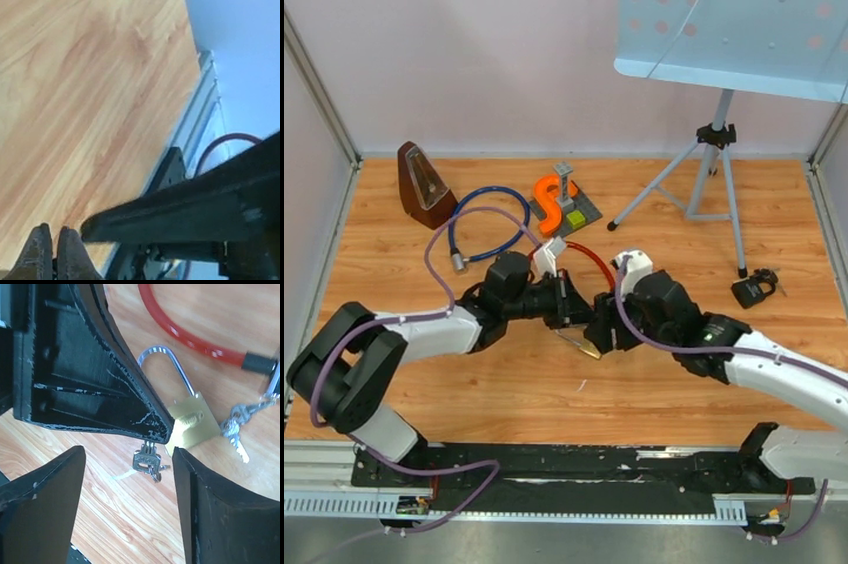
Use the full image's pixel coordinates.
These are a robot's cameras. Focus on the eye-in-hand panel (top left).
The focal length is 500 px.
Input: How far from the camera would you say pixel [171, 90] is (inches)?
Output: 22.7 in
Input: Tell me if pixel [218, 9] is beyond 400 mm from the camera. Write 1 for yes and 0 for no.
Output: 1
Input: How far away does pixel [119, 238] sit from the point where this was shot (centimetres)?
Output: 16.0 cm
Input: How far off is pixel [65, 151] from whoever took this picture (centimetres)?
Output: 36.4 cm
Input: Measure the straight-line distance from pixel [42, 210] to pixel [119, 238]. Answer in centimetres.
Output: 18.6 cm
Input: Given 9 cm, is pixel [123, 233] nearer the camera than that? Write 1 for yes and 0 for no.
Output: 0
